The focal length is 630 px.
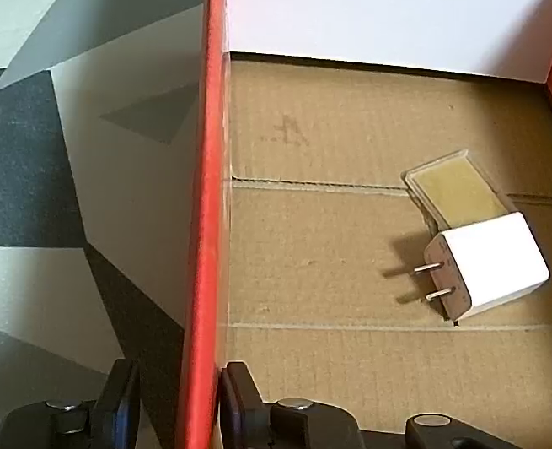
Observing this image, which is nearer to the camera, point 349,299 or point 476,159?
point 349,299

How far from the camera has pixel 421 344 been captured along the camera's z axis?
0.266 m

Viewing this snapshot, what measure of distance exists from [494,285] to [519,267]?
0.061 feet

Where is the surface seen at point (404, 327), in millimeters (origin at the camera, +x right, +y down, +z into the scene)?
(58, 45, 272)

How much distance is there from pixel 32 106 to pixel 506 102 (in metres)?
0.288

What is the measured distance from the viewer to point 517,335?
273 millimetres

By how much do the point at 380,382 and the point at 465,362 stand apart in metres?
0.042

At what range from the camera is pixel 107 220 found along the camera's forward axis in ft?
0.958

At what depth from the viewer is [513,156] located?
345mm

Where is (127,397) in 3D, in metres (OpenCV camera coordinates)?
(-0.030, 0.035, 0.122)

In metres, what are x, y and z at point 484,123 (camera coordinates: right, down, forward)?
(0.125, -0.059, 0.358)

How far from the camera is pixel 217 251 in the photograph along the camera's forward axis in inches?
5.18

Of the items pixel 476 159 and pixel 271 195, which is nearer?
pixel 271 195

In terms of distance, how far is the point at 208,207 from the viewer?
13.5 cm

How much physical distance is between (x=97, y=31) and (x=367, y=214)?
0.217 metres

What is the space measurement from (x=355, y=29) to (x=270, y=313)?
0.585 feet

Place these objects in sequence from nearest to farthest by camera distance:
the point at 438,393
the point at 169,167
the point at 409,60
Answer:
the point at 438,393, the point at 169,167, the point at 409,60

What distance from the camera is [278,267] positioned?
28.2cm

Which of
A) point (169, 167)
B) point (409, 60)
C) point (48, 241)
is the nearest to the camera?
point (48, 241)

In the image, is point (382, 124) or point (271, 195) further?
point (382, 124)

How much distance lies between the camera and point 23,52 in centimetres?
36.8

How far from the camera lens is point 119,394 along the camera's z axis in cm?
12.1

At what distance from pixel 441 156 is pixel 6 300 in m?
0.236
